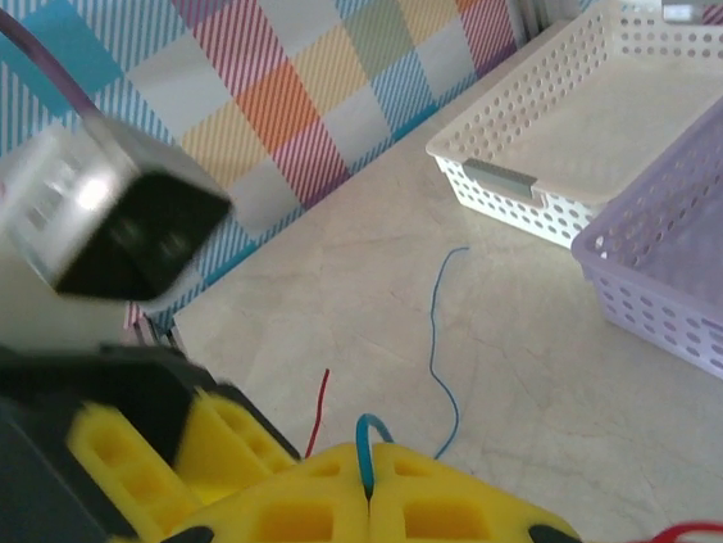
Prompt: checking depth order, the spot at (627, 389) or the spot at (563, 218) nearer the camera?
Response: spot at (627, 389)

Prompt: checking depth order, the spot at (104, 184) or the spot at (658, 157) nearer the camera?
Response: spot at (104, 184)

Prompt: checking depth order, the spot at (663, 168) or the spot at (500, 512) nearer the camera?
Response: spot at (500, 512)

Prompt: I need the actual distance from the spot at (627, 389) to the spot at (663, 168), not the on-screen one. Measure in inches. Round it. Digits only.
Response: 6

Prompt: Estimate the camera's range to the spot at (214, 512). Measure in inches. Round it. Digits only.
Response: 3

Prompt: In three-dimensional space, how far apart are the spot at (658, 157) and the spot at (500, 512)? Measure in inches. Round it. Digits only.
Response: 15

Prompt: Taking depth into account, what's the distance between the spot at (214, 512) and the spot at (563, 218)? Measure in inches. Round it. Digits only.
Response: 16

